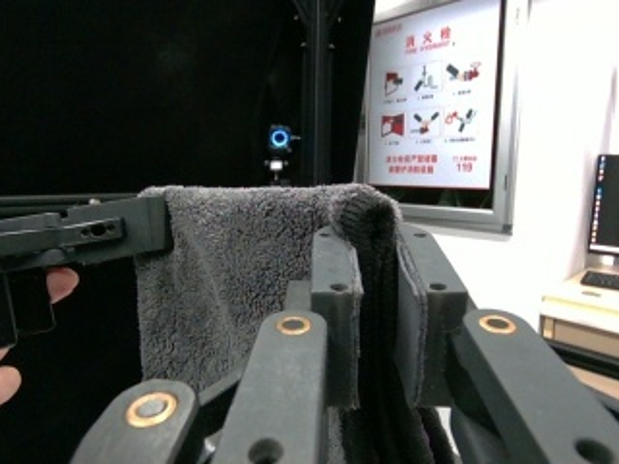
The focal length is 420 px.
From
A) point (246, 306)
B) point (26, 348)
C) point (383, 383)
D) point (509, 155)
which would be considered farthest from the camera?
point (509, 155)

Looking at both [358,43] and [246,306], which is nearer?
[246,306]

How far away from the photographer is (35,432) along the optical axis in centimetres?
119.7

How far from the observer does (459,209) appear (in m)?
1.371

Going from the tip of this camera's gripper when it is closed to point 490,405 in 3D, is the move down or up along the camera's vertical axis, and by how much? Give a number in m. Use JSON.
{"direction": "down", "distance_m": 0.018}

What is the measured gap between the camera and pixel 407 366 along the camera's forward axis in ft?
0.276

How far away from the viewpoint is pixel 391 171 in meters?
1.564

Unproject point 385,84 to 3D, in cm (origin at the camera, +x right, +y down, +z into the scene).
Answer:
(28.4, -54.6, 153.6)

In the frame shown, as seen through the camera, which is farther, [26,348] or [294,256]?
[26,348]

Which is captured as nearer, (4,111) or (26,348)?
(4,111)

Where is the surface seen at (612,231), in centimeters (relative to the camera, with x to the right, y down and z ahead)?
(108.0, -0.3, 143.3)

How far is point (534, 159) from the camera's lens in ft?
4.095

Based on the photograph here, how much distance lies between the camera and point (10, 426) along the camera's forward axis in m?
1.144

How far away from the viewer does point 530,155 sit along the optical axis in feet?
4.061

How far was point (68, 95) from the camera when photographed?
1.054m

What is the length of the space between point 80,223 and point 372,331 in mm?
139

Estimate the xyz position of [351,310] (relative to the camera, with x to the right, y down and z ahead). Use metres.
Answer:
(0.008, 0.014, 0.077)

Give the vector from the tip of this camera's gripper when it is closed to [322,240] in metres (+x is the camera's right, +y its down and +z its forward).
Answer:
(-0.012, -0.004, -0.015)

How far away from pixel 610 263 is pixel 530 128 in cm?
68.5

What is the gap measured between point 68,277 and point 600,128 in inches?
69.97

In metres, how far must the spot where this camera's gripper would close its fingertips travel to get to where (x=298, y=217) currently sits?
0.023

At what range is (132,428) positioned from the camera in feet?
0.166

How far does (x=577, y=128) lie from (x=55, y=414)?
70.97 inches

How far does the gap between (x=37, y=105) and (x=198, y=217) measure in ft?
3.510

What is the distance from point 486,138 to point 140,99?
1.025 meters

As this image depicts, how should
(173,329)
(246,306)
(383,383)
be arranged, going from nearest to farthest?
(383,383), (246,306), (173,329)

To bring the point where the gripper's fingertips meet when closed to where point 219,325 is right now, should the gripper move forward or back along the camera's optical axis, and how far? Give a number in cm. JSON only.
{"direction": "forward", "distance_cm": 6.0}
